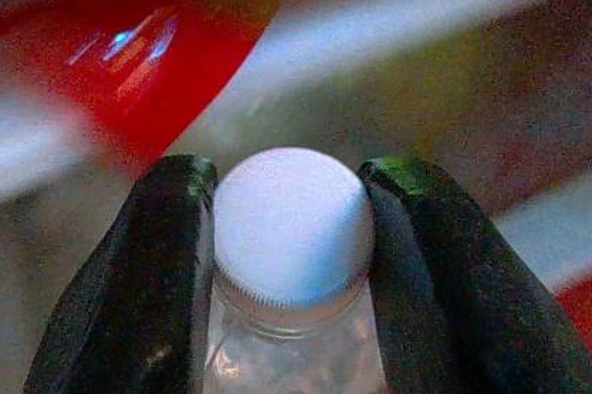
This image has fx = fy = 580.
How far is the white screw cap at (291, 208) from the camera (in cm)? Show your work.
True size ≈ 2.6 cm
Endpoints: (290, 147), (295, 312)
Size in pixels = sqrt((295 - 290)^2 + (312 - 147)^2) = 165 px
Depth = focal length * true size / size in pixels = 580 * 2.6 / 165 = 9.1 cm
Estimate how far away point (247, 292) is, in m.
0.084
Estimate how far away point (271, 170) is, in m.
0.093
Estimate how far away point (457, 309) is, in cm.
6.1
